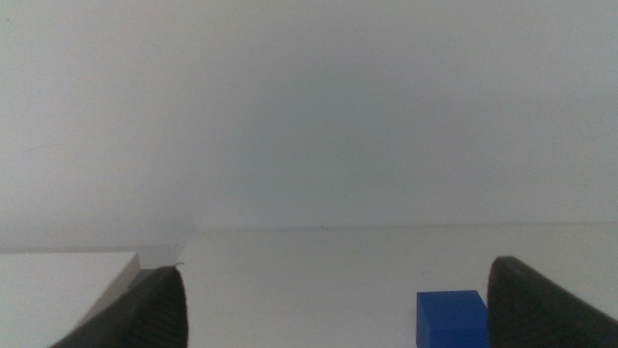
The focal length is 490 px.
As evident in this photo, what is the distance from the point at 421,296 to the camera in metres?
0.408

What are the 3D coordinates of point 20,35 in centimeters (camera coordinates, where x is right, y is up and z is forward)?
(-33.8, 16.2, 58.9)

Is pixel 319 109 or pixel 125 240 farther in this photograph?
pixel 125 240

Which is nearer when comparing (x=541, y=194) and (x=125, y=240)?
(x=541, y=194)

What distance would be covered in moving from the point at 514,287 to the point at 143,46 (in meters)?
0.568

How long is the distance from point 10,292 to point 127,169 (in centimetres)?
18.9

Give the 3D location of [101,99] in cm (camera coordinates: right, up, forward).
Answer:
(-25.3, 9.1, 61.1)

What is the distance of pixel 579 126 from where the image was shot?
23.55 inches

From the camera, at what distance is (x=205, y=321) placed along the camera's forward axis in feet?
1.552

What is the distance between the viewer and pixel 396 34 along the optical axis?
1.875 ft

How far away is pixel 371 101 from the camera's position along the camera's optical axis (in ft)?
1.962

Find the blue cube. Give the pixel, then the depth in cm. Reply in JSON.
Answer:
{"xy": [451, 326], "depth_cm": 36.4}

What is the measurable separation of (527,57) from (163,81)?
0.431m

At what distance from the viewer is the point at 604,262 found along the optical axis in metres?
0.544

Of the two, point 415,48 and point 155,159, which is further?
point 155,159

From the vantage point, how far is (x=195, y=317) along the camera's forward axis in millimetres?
479

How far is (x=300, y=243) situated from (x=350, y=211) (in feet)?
0.263

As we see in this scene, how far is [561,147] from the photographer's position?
60.7 cm
